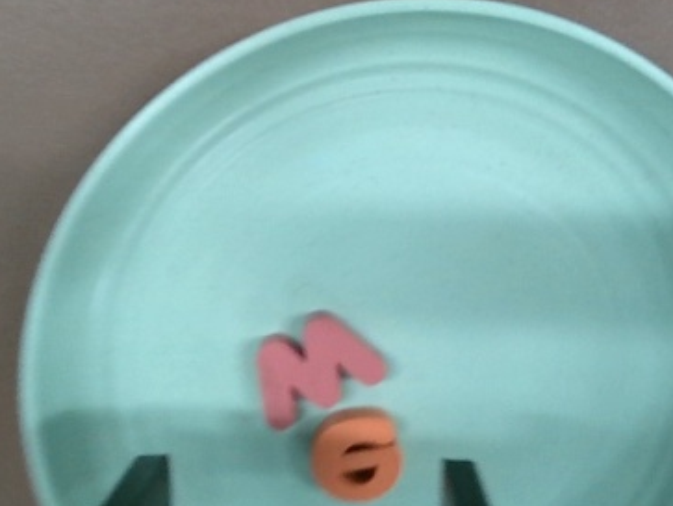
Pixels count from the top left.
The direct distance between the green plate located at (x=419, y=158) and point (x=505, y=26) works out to 0.04 metres.
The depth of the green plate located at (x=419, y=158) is 0.19 metres.
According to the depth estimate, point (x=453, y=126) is 0.19 metres from the camera.
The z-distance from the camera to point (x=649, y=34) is 0.19 metres.
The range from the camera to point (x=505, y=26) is 0.16 metres.
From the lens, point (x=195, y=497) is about 0.20 metres away.
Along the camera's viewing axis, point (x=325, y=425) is 0.20 metres out.
